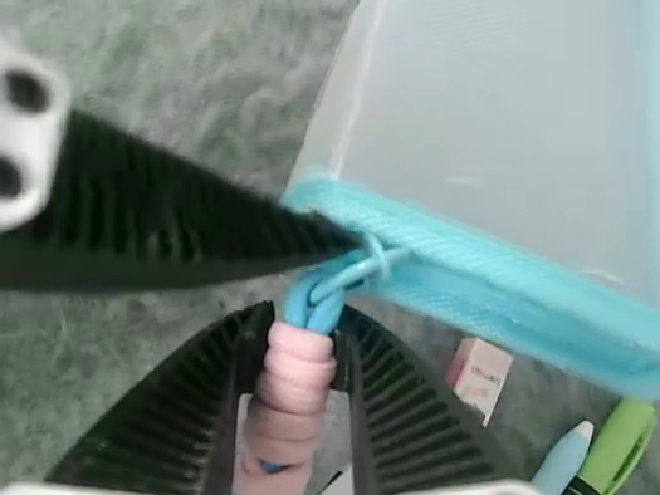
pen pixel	<565, 456>
